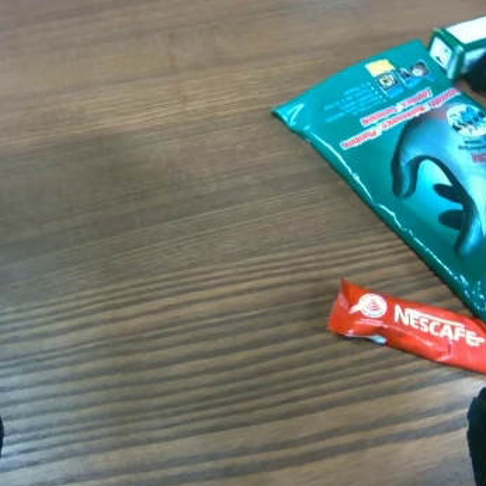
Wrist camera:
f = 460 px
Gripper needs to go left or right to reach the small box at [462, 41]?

Right

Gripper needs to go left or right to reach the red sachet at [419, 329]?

Right

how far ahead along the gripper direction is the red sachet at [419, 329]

13.1 cm

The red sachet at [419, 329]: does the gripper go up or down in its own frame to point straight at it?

Down

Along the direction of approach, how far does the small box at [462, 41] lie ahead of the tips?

29.6 cm

